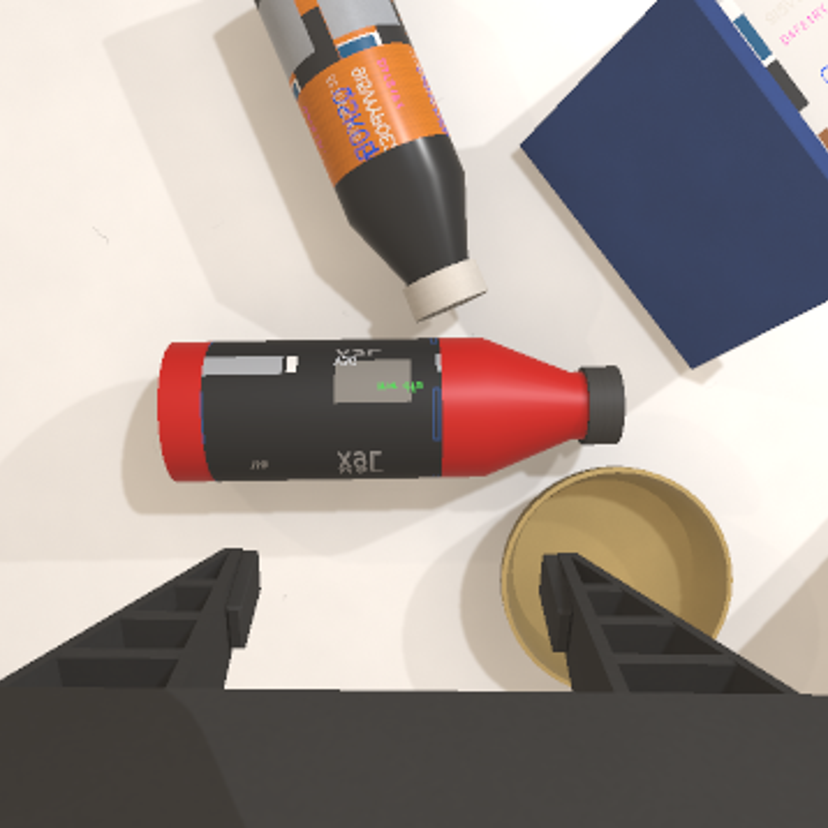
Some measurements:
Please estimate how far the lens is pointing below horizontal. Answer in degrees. 88
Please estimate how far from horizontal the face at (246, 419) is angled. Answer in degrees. 5
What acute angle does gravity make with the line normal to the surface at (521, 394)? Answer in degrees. 26
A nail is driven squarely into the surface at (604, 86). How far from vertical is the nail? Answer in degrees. 55
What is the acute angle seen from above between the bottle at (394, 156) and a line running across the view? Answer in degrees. 67
